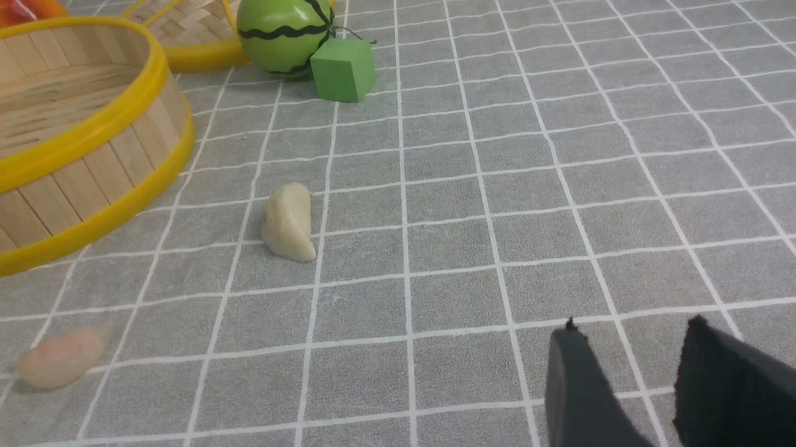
How broad is the green cube @ <341, 61>? In inches, please. No need to be exact.
Answer: Something like 2 in.
